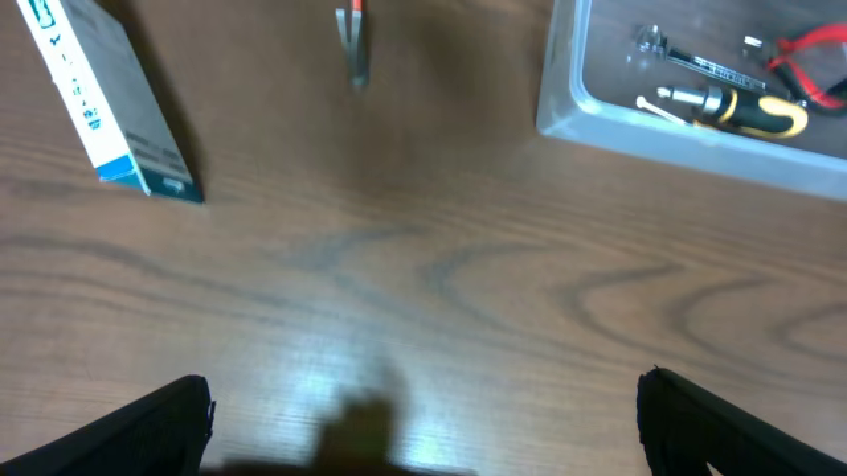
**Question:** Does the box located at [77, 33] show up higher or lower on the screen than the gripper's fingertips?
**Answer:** higher

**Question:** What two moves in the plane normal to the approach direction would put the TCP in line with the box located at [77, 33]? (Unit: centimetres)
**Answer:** left by 20.4 cm, then up by 7.0 cm

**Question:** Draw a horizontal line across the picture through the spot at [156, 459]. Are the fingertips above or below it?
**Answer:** above

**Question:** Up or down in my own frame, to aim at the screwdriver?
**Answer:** up

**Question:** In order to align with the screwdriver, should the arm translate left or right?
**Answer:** right

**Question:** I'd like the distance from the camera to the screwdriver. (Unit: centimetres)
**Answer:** about 34.6 cm

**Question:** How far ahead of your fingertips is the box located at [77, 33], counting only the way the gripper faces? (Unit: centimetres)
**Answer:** about 20.5 cm

